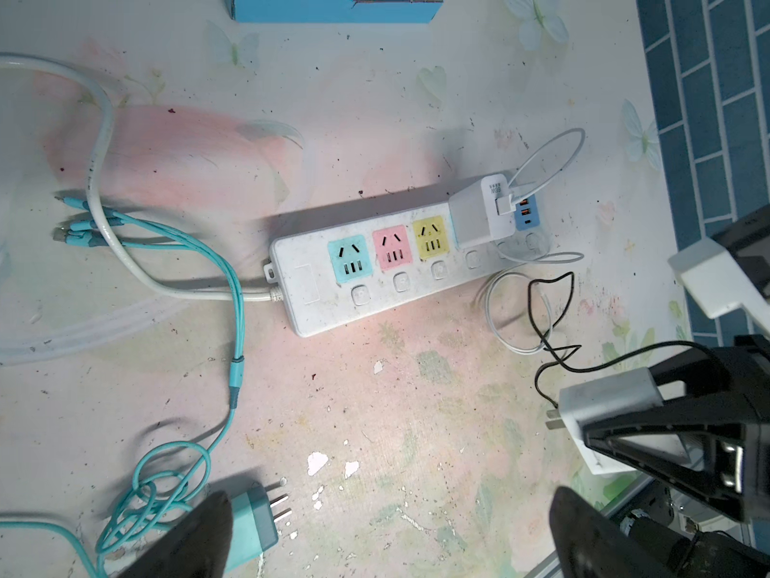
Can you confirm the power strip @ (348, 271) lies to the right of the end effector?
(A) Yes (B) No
B
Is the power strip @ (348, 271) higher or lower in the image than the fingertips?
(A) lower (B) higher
B
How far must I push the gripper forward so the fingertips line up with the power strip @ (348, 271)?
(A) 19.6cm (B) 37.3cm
A
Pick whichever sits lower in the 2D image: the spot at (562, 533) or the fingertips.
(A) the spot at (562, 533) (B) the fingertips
A
